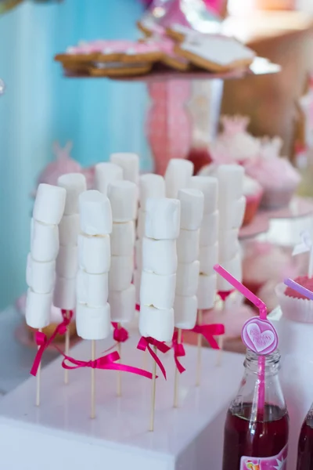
Prompt: Out of the pink ribbon bow seen at (103, 364) and the cookie seen at (215, 52), which is closer in?
Response: pink ribbon bow

Prompt: Whats the length of the cookie seen at (215, 52)
[inches]
Response: 4.0

Prompt: Actual length of the pink ribbon bow seen at (103, 364), please. [inches]
Response: 2.8

Prompt: Whats the length of the magenta bow seen at (47, 341)
[inches]
Response: 2.4

Prompt: Camera distance of the wooden stick seen at (153, 393)? [inches]
Response: 34.1

